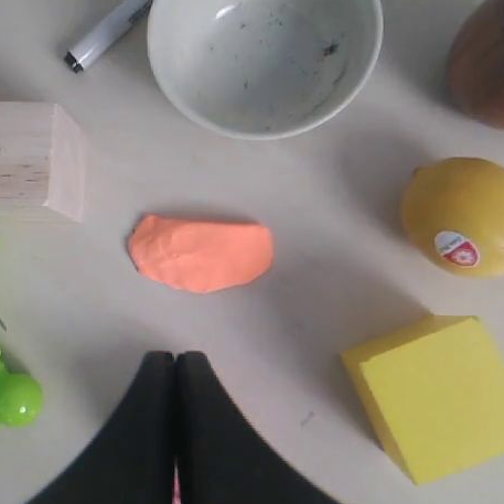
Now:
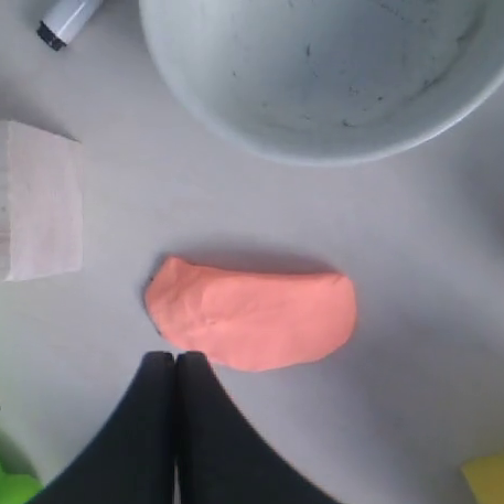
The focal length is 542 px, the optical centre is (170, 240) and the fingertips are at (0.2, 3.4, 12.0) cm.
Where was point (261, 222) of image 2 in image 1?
[212, 190]
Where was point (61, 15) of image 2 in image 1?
[83, 48]
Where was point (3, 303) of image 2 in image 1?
[17, 249]
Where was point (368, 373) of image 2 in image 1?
[280, 291]
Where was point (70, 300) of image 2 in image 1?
[70, 246]
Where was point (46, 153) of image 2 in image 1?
[71, 133]
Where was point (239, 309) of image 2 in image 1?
[195, 246]
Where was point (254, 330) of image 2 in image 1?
[205, 261]
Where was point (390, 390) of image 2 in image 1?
[294, 303]
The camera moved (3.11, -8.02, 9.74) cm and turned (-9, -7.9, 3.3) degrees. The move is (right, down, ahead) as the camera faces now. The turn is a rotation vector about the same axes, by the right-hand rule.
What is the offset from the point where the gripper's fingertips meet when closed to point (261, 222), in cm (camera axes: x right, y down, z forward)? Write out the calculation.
In image 1: (212, 190)
Lens distortion: small
With the camera's turn undone = (212, 190) rotated by (9, 7.9, -3.3) degrees = (285, 95)
Parallax in y = 95 - 222 = -127 px
Pixels from centre = 95 - 240 = -145 px
Depth = (focal length · move down - pixels from centre · move ahead) / parallax = (542 · (-8.02) - (-145) · 9.74) / (-127) = (-4346.84 - (-1412.3)) / (-127) = -2934.54 / (-127) = 23.1 cm
Right of the camera = (x - centre x) · depth / focal length = (261 - 170) · 23.1 / 542 = 3.9 cm
Down from the camera = (y - centre y) · depth / focal length = (222 - 240) · 23.1 / 542 = -0.8 cm
From the fingertips = (right, down, depth) - fingertips = (3.9, -0.8, 23.1) - (0.2, 3.4, 12.0) = (3.7, -4.2, 11.1) cm
Is that point where the fingertips would close? no
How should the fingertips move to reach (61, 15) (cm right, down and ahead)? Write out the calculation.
In image 1: (83, 48)
Lens distortion: small
With the camera's turn undone = (83, 48) rotated by (9, 7.9, -3.3) degrees = (141, -47)
Parallax in x = 141 - 61 = 80 px
Pixels from centre = 141 - 170 = -29 px
Depth = (focal length · move right - pixels from centre · move ahead) / parallax = (542 · 3.11 - (-29) · 9.74) / 80 = (1685.62 - (-282.46)) / 80 = 1968.08 / 80 = 24.6 cm
Right of the camera = (x - centre x) · depth / focal length = (61 - 170) · 24.6 / 542 = -4.9 cm
Down from the camera = (y - centre y) · depth / focal length = (15 - 240) · 24.6 / 542 = -10.2 cm
From the fingertips = (right, down, depth) - fingertips = (-4.9, -10.2, 24.6) - (0.2, 3.4, 12.0) = (-5.1, -13.6, 12.6) cm
Is that point where the fingertips would close? no
